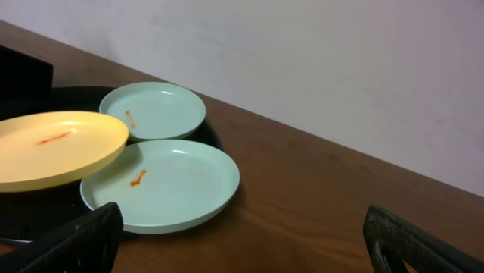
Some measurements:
Question: By how much should the gripper move forward to bring its tips level with the yellow plate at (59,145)? Tell me briefly.
Answer: Estimated 219 millimetres.

Question: does the gripper need to shift right to line up with the yellow plate
Answer: no

Question: Distance of the tray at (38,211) from the gripper fingertips? Tell me briefly.
Answer: 275 millimetres, roughly.

